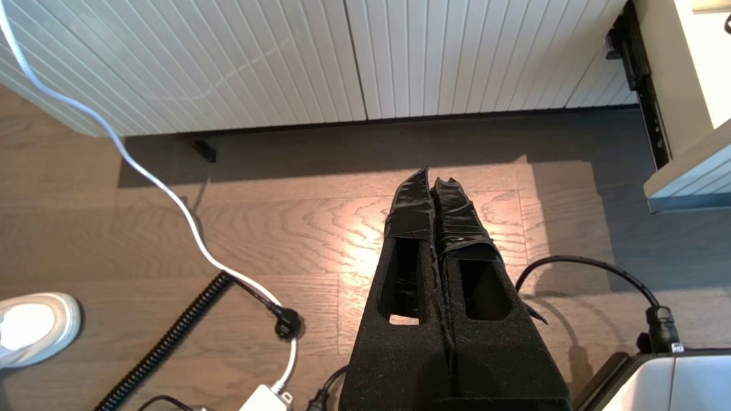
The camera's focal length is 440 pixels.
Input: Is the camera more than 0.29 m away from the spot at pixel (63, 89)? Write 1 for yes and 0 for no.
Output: 1
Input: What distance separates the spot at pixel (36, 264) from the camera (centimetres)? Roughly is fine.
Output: Approximately 78 cm
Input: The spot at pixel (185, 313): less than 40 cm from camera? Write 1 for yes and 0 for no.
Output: 0
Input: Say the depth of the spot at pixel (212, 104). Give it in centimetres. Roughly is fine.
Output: Approximately 61 cm
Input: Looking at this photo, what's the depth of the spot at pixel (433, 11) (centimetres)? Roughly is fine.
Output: Approximately 46 cm
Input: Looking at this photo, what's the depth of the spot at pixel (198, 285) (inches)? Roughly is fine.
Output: Approximately 29 in
